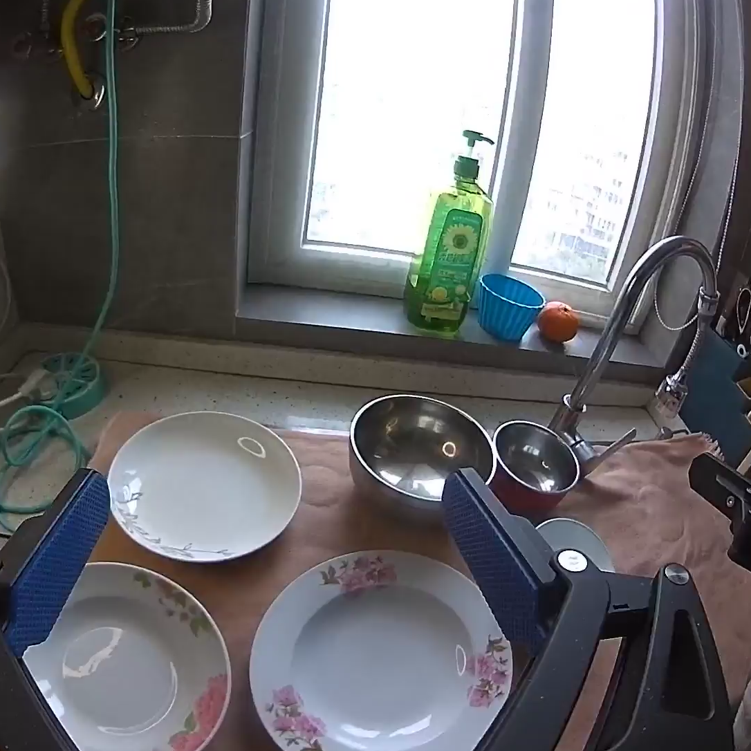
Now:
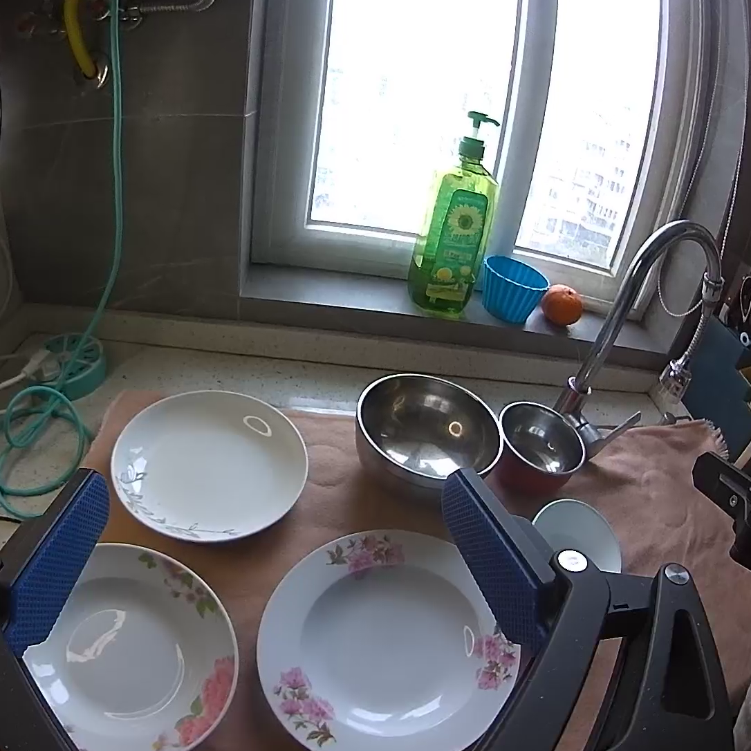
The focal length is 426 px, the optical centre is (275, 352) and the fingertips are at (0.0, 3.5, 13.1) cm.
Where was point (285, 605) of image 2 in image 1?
[278, 624]
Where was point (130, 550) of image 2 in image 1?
[125, 569]
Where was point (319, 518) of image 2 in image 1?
[313, 538]
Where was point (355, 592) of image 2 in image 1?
[347, 612]
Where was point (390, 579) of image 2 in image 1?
[383, 599]
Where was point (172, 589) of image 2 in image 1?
[166, 608]
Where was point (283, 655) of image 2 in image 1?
[276, 673]
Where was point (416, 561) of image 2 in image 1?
[409, 580]
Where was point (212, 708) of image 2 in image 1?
[205, 725]
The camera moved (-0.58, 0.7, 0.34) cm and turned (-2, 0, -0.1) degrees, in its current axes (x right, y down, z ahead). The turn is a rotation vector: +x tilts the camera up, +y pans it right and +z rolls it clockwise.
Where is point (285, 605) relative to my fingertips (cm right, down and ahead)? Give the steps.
In image 1: (278, 624)
Lens distortion: too large to triangulate
Estimated depth ≈ 27.2 cm
Right of the camera ≈ 0.7 cm
Down from the camera ≈ 18.5 cm
From the fingertips = (right, down, depth) − fingertips = (0.7, 18.5, 27.2) − (0.0, 3.5, 13.1) = (0.7, 15.0, 14.1) cm
Between the fingers? no
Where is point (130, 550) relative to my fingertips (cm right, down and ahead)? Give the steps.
In image 1: (125, 569)
Lens distortion: too large to triangulate
Estimated depth ≈ 29.0 cm
Right of the camera ≈ -11.2 cm
Down from the camera ≈ 15.3 cm
From the fingertips = (right, down, depth) − fingertips = (-11.2, 15.3, 29.0) − (0.0, 3.5, 13.1) = (-11.2, 11.8, 15.9) cm
Between the fingers? no
